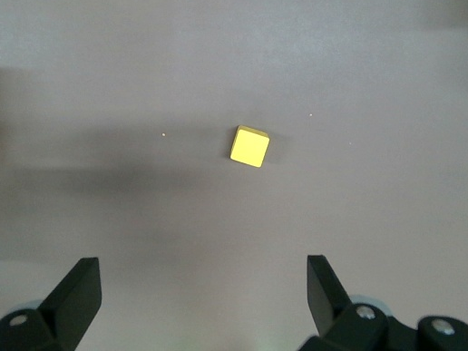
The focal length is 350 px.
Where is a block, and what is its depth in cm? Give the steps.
Position in the image: (251, 145)
Endpoints: (232, 141), (267, 151)
Size in pixels = sqrt((267 - 232)^2 + (151 - 141)^2) = 36 px
True size ≈ 5.7 cm
Depth = focal length * true size / size in pixels = 350 * 5.7 / 36 = 55.4 cm
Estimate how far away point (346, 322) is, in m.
0.105
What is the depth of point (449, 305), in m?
0.639
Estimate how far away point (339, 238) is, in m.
0.622
